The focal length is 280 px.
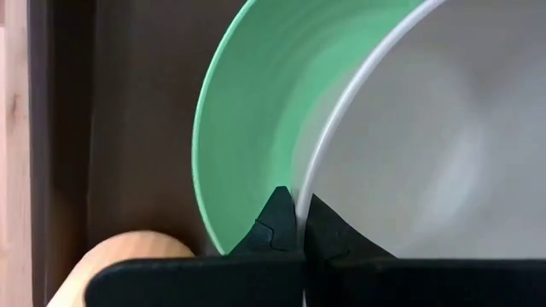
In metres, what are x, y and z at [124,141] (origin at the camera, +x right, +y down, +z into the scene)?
(-0.093, -0.009, 0.170)

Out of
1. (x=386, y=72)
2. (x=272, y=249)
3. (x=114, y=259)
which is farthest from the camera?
(x=114, y=259)

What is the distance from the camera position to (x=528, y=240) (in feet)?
0.485

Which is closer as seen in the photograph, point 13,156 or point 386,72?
point 386,72

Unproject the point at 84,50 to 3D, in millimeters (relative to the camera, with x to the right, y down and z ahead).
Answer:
(-104, -57, 149)

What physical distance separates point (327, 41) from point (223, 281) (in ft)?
0.545

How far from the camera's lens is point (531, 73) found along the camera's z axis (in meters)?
0.130

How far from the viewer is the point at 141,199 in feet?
0.598

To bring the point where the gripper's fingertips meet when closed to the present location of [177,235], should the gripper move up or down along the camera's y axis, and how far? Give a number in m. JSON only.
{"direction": "down", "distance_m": 0.037}

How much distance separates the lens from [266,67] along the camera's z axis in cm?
15.9

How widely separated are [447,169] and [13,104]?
0.259 m

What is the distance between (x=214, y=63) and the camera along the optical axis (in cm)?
13.3

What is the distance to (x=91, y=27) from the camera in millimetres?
148

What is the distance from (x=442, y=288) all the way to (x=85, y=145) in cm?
18.8

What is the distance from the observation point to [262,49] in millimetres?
150

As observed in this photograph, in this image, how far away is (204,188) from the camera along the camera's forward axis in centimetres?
15.0

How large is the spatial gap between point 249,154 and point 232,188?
0.023 meters

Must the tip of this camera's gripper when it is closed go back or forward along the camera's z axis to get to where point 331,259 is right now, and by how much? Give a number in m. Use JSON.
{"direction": "back", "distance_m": 0.049}

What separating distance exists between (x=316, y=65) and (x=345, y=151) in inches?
2.50

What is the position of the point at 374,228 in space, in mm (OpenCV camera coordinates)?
(60, 44, 165)

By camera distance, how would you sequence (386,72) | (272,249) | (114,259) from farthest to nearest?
(114,259) → (386,72) → (272,249)

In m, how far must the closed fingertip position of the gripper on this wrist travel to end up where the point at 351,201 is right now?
0.058

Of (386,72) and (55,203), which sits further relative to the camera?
(55,203)

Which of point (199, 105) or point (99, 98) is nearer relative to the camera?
point (199, 105)

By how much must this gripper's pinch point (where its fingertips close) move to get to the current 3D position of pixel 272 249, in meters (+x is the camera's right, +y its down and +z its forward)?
(-0.011, 0.002, -0.048)

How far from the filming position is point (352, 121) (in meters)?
0.139

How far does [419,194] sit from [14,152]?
0.247 m
